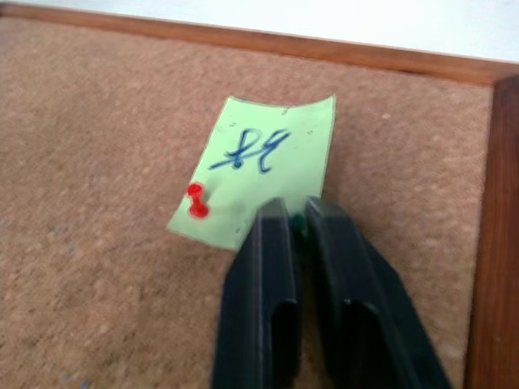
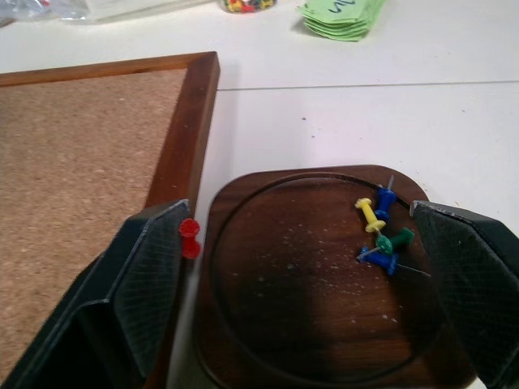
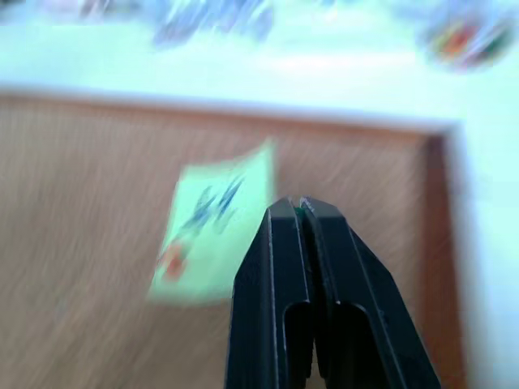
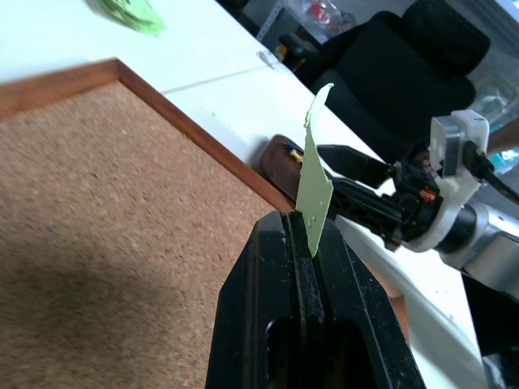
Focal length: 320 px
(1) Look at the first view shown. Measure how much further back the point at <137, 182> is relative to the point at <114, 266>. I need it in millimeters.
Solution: about 23 mm
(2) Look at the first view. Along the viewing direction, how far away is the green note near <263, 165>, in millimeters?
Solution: about 124 mm
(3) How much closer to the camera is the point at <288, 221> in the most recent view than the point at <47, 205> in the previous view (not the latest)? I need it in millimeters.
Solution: 83 mm
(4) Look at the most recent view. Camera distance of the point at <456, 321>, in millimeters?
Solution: about 341 mm
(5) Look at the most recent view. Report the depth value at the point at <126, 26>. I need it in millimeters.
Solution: about 326 mm
